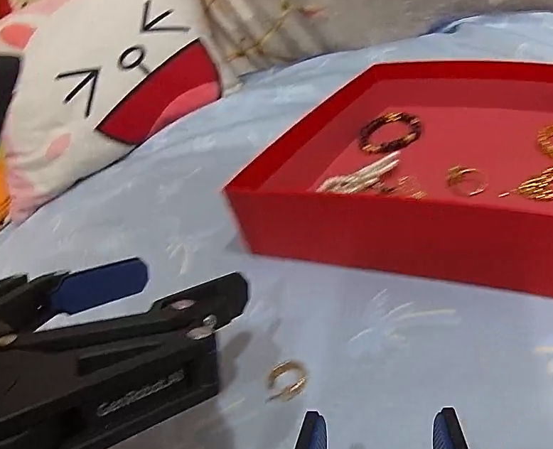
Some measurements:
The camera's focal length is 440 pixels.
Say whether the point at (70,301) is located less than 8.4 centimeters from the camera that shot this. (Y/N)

N

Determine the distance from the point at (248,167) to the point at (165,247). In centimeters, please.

It's about 9.8 centimeters.

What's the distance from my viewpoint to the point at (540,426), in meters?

Somewhere near 0.127 meters.

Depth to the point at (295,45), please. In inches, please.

I'd estimate 24.4 inches.

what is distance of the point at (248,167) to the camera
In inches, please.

I'd estimate 10.8 inches.

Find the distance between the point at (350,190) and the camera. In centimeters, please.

Maybe 29.1 centimeters.

